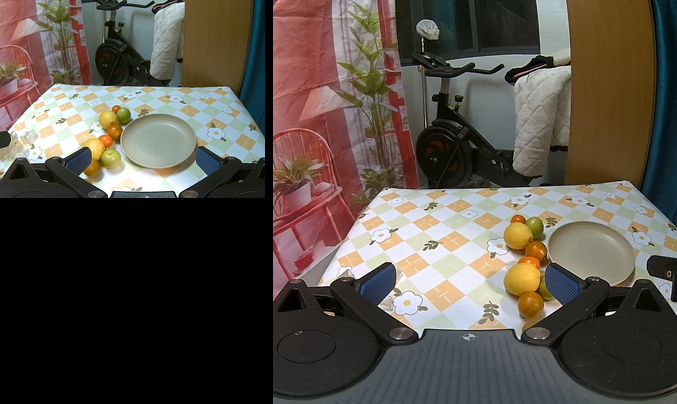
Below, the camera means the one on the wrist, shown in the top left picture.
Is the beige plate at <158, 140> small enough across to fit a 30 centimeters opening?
Yes.

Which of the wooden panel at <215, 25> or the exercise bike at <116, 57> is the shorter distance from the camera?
Looking at the wooden panel at <215, 25> and the exercise bike at <116, 57>, what sits nearer the lens is the wooden panel.

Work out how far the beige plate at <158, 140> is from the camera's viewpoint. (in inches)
Seen from the camera, the beige plate at <158, 140> lies at a depth of 16.9 inches.

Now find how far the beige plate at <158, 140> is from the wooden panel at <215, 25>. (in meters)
A straight line from the wooden panel at <215, 25> to the beige plate at <158, 140> would be 0.548 meters long.

